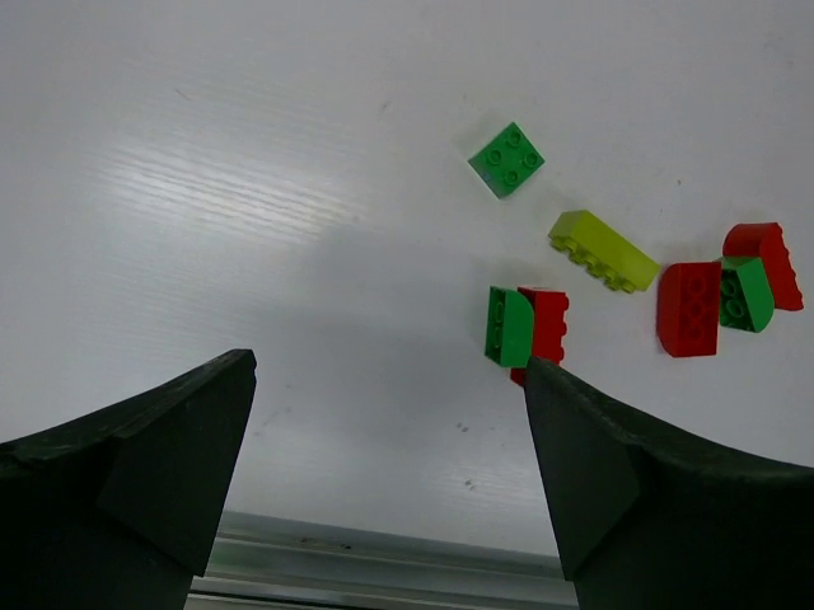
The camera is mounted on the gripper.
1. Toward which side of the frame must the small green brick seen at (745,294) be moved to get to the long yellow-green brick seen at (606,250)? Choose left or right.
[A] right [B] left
B
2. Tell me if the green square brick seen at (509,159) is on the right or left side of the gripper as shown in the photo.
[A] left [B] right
B
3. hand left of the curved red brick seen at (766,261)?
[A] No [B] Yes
B
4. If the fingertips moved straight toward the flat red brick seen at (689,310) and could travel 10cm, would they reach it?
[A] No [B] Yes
A
